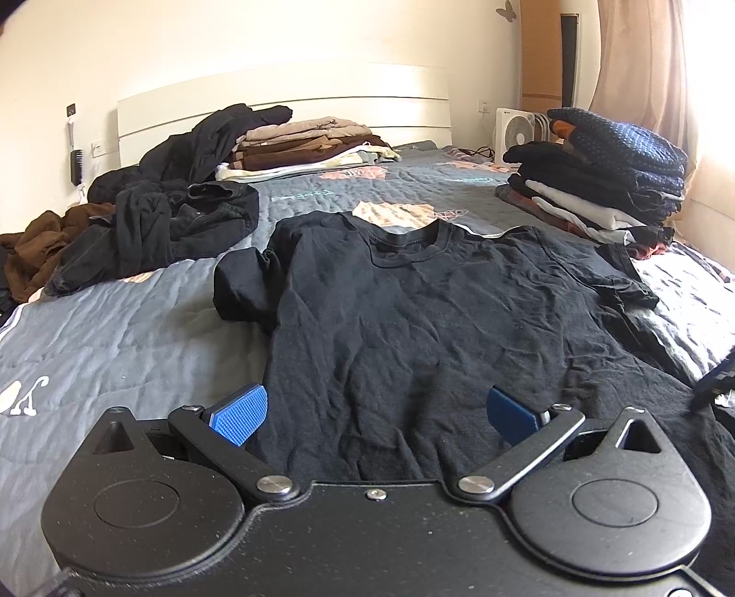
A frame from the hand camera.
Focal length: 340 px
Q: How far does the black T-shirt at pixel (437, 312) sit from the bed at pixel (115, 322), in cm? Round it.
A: Around 44 cm
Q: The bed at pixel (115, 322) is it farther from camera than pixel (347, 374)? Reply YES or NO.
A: YES
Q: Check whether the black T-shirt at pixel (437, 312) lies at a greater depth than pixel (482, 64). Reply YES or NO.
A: NO
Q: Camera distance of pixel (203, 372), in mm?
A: Around 310 mm
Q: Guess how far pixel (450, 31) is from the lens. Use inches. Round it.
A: Around 59 in
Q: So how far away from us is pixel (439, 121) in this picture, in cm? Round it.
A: Around 169 cm
